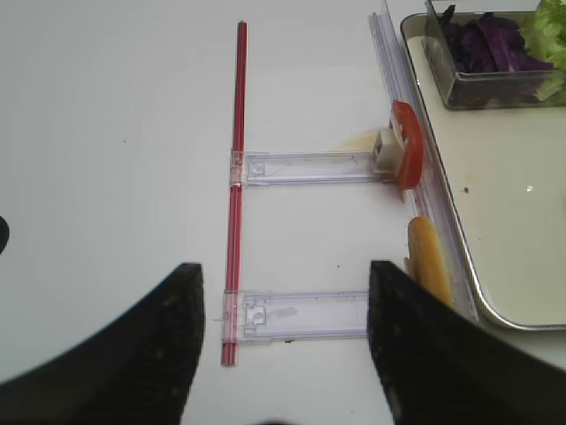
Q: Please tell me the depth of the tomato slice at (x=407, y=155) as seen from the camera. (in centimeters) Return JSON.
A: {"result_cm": 35.6}
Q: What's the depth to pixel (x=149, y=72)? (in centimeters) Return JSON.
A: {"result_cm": 49.0}
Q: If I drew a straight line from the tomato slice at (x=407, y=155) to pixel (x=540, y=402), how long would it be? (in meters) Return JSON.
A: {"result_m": 0.314}
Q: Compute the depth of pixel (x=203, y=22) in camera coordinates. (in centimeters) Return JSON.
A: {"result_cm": 54.1}
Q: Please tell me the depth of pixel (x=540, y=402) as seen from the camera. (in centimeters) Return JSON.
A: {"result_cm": 5.5}
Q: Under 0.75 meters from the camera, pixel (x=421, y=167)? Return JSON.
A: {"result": true}
